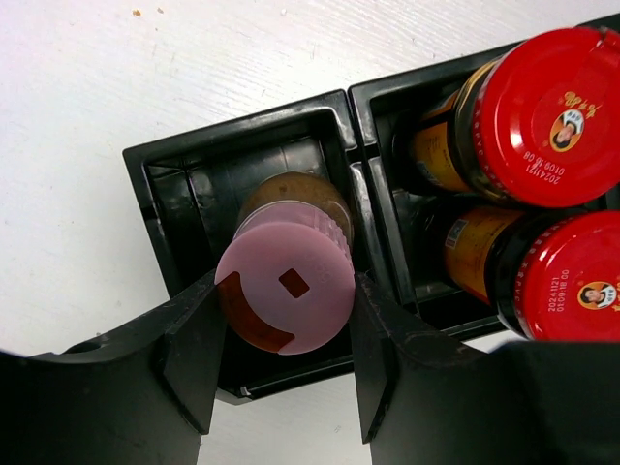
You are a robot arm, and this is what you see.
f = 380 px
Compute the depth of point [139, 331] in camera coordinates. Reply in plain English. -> Its depth is about 0.086 metres.
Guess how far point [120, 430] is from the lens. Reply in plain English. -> 0.063 metres.
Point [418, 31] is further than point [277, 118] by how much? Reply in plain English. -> Around 0.070 metres, I think.
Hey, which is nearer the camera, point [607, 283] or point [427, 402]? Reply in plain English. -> Should be point [427, 402].
